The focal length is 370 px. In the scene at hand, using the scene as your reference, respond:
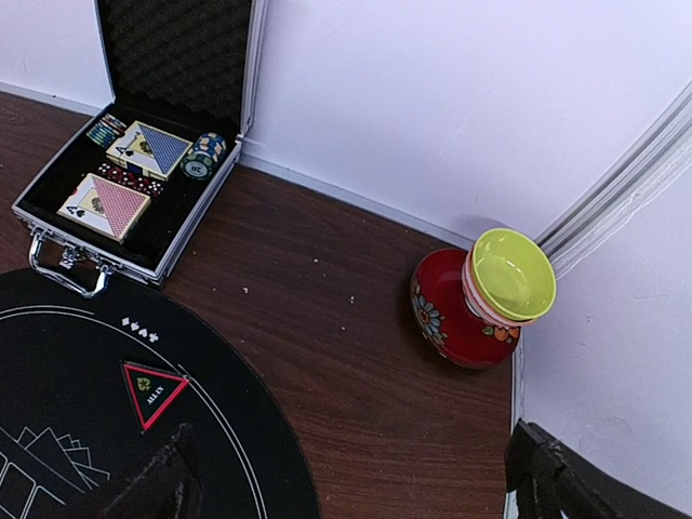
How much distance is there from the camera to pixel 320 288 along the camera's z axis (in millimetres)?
388

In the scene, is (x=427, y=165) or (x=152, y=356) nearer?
(x=152, y=356)

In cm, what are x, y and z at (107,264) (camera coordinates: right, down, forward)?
(-23.1, 0.7, 29.6)

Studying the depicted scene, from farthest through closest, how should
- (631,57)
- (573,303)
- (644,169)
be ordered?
(573,303) → (644,169) → (631,57)

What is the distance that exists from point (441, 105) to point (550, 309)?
1.003 ft

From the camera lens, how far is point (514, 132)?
1.230 ft

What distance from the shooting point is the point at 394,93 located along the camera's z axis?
37.1 centimetres

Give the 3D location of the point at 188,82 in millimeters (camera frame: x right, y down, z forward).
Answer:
(-191, -204, 369)

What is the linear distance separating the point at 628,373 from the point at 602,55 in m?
0.325

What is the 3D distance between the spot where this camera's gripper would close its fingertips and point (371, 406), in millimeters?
259

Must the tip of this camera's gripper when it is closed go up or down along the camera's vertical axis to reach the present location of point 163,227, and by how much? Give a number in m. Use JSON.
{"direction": "up", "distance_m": 0.084}

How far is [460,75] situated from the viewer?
337mm

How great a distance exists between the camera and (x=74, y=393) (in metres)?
0.245

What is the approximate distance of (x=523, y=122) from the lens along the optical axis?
361 mm

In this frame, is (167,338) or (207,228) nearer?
(167,338)

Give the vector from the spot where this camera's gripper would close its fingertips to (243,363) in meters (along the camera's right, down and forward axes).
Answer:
(-0.100, 0.043, 0.225)

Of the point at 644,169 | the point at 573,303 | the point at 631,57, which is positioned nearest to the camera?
the point at 631,57

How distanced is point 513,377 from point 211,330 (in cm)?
34.9

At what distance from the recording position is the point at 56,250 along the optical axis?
304mm

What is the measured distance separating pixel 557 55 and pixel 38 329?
571 mm

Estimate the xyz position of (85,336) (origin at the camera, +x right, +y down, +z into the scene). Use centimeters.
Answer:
(-24.7, 7.4, 27.4)

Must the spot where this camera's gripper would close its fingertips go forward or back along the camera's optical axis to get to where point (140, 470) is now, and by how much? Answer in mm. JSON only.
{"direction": "back", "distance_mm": 27}

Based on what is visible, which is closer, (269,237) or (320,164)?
(269,237)

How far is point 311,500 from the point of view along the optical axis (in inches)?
10.53

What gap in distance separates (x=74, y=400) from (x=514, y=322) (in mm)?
436

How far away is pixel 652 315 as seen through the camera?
286 mm

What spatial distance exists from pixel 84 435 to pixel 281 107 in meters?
0.402
